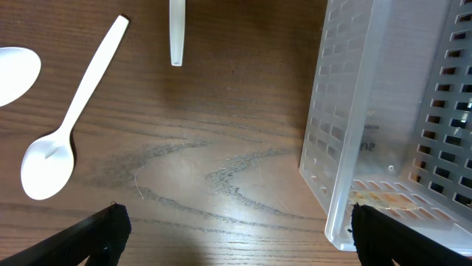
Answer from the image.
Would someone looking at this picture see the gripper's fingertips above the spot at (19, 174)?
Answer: No.
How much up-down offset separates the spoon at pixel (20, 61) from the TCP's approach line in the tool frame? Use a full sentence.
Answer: To bring the jaws onto the spoon at pixel (20, 61) vertically in the wrist view, the gripper should travel 4.2 cm up.
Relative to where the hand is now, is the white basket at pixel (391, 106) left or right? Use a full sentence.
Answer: From the hand's current position, the white basket at pixel (391, 106) is to the right.
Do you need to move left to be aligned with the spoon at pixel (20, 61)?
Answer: Yes.
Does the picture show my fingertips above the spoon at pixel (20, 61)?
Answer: No.
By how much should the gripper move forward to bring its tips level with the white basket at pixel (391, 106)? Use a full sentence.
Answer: The forward distance from the fingertips along the gripper's pointing direction to the white basket at pixel (391, 106) is 13.1 cm.
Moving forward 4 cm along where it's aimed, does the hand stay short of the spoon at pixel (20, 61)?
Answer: Yes.
